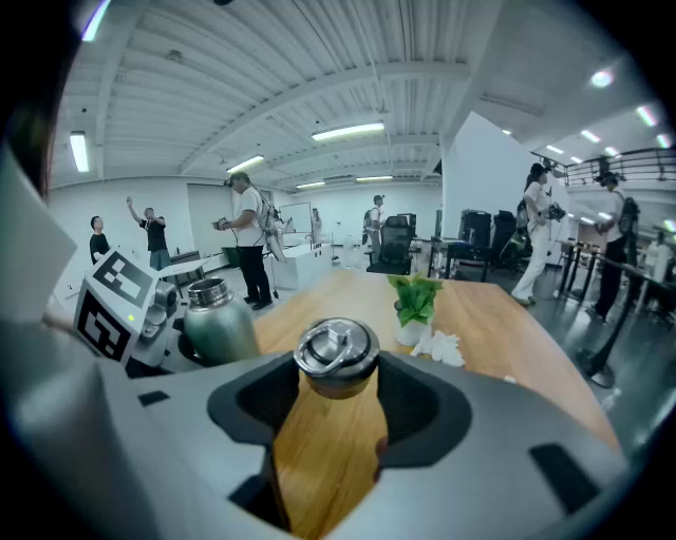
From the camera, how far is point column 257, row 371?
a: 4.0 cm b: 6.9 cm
b
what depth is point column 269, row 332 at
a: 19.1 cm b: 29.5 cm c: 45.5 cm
c
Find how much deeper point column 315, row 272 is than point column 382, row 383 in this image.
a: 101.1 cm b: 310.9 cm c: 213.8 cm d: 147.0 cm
b
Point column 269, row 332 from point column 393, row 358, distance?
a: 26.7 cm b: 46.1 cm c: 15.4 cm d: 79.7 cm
b
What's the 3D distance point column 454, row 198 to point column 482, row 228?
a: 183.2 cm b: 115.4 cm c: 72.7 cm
c
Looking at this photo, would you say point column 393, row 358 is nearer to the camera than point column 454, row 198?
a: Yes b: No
a
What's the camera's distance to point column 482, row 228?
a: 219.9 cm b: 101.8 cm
a
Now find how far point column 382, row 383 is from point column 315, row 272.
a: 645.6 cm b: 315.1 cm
b
